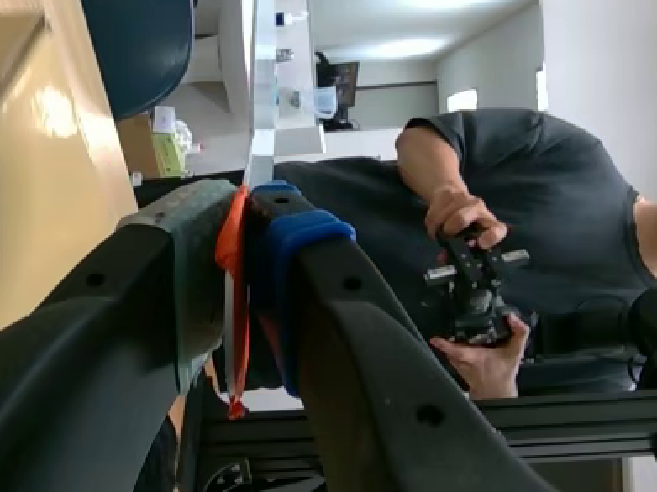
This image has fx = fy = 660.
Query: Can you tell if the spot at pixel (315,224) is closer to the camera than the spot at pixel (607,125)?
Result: Yes.
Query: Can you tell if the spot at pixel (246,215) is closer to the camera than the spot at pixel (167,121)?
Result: Yes.
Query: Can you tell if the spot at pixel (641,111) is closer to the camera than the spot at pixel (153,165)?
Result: No.
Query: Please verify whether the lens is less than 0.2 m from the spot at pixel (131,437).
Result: Yes.
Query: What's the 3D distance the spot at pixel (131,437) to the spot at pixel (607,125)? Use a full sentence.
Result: The straight-line distance between the spot at pixel (131,437) and the spot at pixel (607,125) is 2.80 m.
